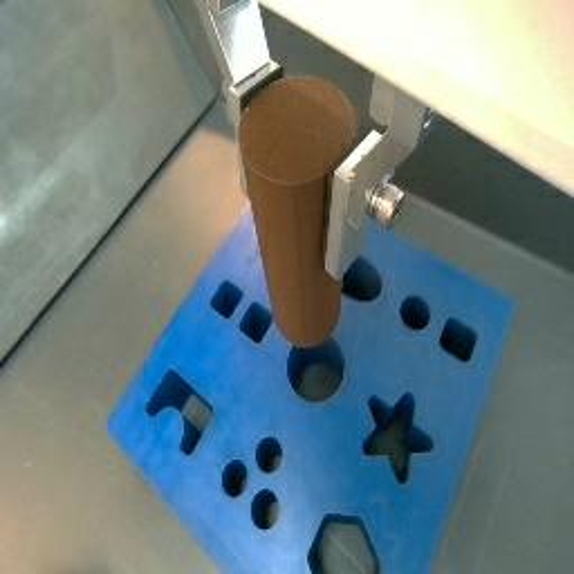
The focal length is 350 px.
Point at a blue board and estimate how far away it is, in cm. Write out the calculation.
Position in the image: (232, 422)
Opposite edges: (150, 350), (465, 453)
Apparent span = √((465 - 150)² + (453 - 350)²) = 331 px
True span ≈ 24.0 cm
Depth = focal length × true span / apparent span = 350 × 24.0 / 331 = 25.4 cm
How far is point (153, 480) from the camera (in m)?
0.247
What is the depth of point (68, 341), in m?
0.365
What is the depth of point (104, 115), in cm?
41.6
